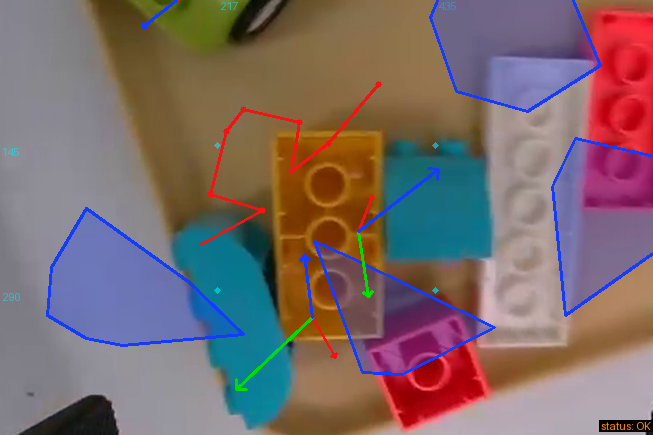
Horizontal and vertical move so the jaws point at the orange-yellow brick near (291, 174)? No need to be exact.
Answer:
28 mm to the left and 11 mm up in the gripper's own frame.
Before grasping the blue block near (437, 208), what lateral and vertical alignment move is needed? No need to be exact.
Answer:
About 16 mm to the right and 3 mm up.
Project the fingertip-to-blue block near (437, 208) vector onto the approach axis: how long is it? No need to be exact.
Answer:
Approx. 80 mm.
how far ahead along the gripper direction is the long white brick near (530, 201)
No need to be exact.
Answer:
Roughly 99 mm.
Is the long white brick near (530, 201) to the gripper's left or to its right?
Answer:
Right, judging by the image.
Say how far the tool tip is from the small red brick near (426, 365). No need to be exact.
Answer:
The gap is 94 mm.
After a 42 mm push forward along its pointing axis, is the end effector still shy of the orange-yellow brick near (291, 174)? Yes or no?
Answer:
yes
